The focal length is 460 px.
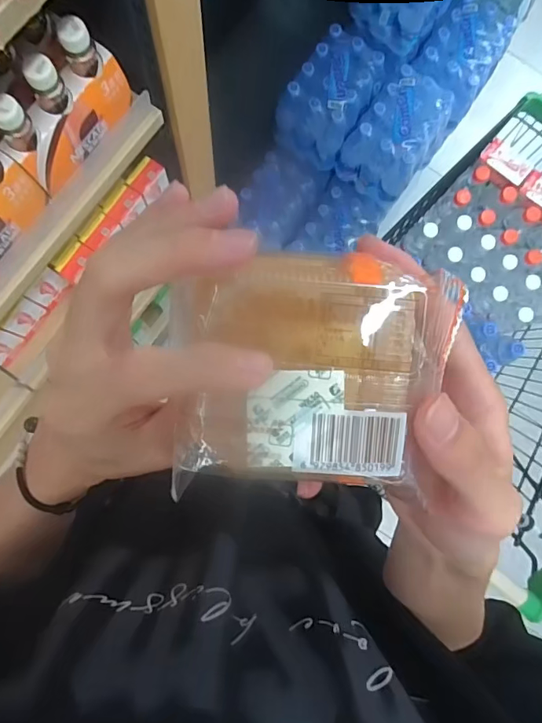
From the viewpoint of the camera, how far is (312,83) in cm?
111.8

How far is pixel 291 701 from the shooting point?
0.719ft

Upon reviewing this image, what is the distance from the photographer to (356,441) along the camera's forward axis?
169mm

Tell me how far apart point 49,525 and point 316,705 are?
0.207 meters

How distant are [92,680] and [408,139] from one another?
4.006ft

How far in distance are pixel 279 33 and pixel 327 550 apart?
1.686m

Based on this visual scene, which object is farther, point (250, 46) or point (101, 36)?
point (250, 46)

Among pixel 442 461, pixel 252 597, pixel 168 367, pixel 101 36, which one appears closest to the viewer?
pixel 168 367

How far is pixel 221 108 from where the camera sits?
68.59 inches

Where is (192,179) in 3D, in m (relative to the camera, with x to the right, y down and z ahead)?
(-0.135, -0.315, 0.804)

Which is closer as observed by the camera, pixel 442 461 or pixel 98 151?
pixel 442 461

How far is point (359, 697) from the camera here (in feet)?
0.760

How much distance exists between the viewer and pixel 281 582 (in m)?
0.309

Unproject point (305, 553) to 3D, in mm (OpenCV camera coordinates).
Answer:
(25, 143, 346)

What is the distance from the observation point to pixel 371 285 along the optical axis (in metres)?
0.162

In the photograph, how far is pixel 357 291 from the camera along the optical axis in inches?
6.36

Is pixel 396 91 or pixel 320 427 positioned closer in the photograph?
pixel 320 427

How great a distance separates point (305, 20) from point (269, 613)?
1.712 metres

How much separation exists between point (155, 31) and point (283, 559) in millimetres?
595

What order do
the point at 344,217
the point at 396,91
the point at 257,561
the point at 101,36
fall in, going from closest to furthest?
the point at 257,561, the point at 101,36, the point at 396,91, the point at 344,217

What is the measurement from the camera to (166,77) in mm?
613

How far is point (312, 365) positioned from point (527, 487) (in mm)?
767

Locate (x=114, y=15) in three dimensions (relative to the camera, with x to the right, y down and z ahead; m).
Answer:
(-0.184, -0.407, 0.547)
